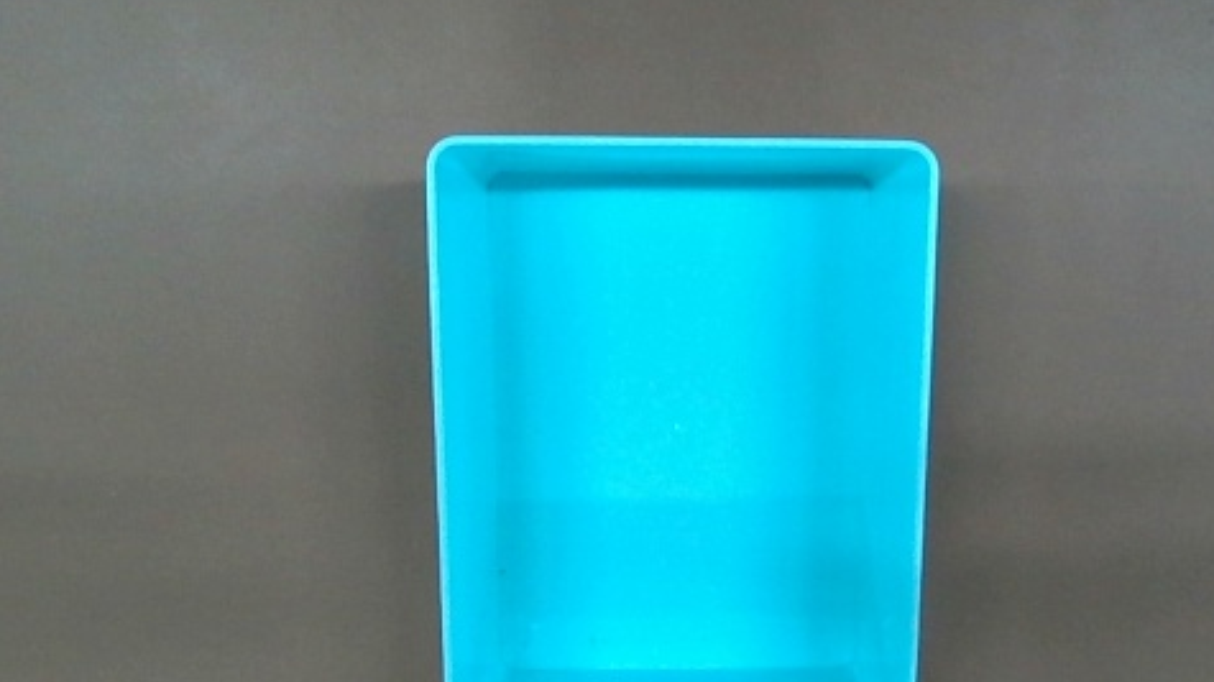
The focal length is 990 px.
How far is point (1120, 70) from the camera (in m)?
0.56
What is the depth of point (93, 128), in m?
0.55
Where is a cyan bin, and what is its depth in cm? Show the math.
Position in the image: (678, 154)
Opposite edges: (435, 455), (929, 455)
Apparent size = 929 - 435 = 494 px
Real size ≈ 23.7 cm
Depth = focal length * real size / apparent size = 990 * 23.7 / 494 = 47.5 cm
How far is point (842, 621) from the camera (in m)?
0.60
